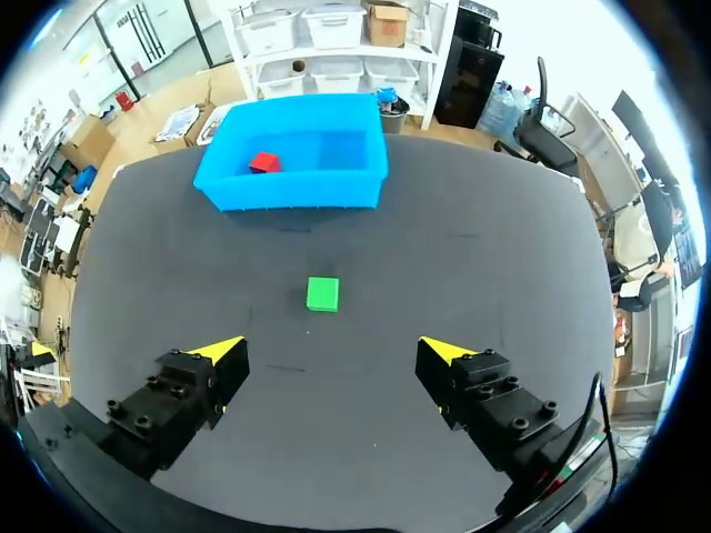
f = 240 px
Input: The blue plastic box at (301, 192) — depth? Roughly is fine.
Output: 26 cm
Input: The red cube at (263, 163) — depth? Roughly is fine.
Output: 28 cm
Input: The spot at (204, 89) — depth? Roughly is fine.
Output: 130 cm
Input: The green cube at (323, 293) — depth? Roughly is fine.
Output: 22 cm
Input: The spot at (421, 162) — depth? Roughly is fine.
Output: 31 cm
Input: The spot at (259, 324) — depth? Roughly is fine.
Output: 24 cm
